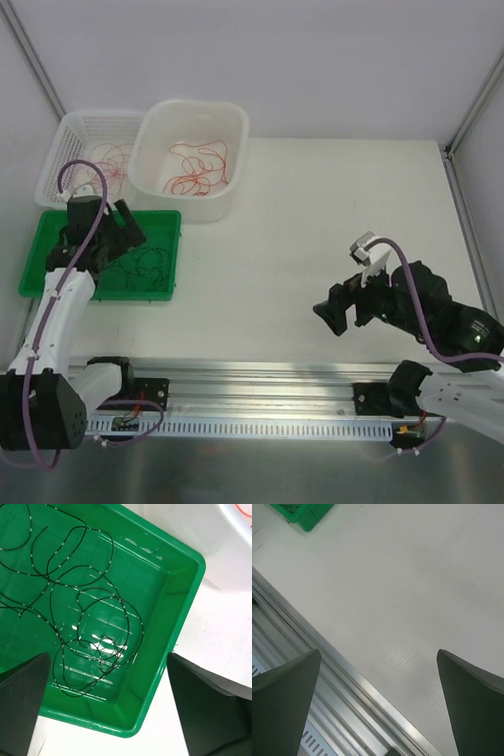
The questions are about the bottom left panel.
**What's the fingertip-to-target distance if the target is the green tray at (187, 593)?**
approximately 15.9 centimetres

